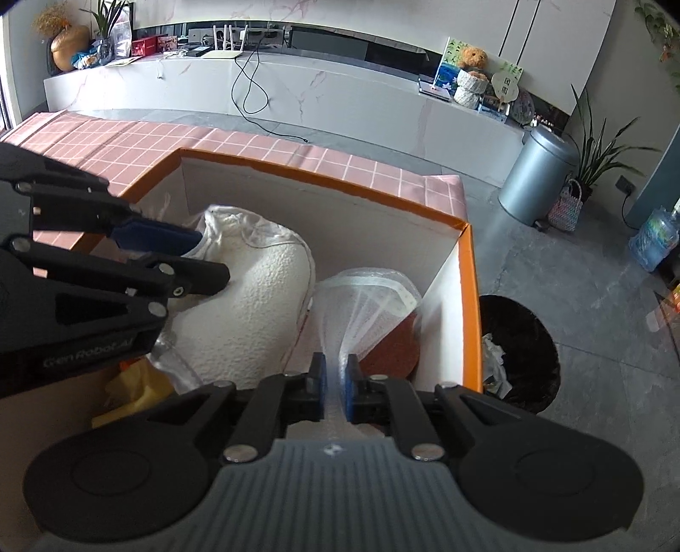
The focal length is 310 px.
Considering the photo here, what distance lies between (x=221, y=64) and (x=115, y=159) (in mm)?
1180

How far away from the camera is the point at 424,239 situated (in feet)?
0.68

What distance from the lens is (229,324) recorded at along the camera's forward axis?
13.4 cm

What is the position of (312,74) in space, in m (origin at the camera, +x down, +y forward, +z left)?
(-0.919, 1.165, 0.097)

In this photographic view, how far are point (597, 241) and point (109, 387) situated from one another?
196.4 centimetres

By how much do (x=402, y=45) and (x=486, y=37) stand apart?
0.41 m

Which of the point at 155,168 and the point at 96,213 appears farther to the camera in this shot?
the point at 155,168

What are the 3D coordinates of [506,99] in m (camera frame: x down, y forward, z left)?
(-0.862, 1.135, -0.794)

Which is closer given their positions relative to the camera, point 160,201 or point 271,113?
point 160,201

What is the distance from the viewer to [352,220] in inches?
8.29

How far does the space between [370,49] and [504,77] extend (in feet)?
2.16

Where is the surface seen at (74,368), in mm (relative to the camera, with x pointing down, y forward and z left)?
(25, 70, 79)

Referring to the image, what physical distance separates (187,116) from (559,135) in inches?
75.84

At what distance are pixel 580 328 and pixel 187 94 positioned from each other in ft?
6.70

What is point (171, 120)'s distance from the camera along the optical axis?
51.89 inches

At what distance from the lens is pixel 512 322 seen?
57.1 centimetres

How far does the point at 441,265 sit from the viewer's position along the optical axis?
22.1cm

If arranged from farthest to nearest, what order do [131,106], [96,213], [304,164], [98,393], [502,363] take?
1. [131,106]
2. [502,363]
3. [304,164]
4. [98,393]
5. [96,213]

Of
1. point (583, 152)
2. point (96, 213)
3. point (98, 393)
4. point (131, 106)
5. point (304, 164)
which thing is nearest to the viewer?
point (96, 213)

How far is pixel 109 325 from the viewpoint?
8.0 centimetres

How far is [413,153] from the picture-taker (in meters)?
1.35

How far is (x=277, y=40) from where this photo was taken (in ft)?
4.07

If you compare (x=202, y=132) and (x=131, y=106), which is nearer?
(x=202, y=132)
